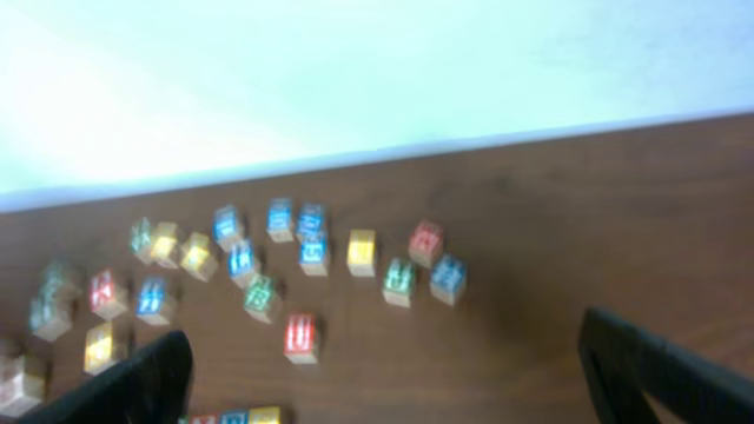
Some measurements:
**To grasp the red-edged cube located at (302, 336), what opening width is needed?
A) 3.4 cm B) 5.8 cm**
A

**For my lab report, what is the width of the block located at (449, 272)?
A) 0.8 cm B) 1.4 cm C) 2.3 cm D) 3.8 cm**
D

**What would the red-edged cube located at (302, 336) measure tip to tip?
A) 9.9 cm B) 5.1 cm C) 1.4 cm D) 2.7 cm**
B

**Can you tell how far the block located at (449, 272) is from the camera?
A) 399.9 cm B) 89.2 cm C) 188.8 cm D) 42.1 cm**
D

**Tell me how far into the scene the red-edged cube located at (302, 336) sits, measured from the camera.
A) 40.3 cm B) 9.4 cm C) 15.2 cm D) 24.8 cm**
A

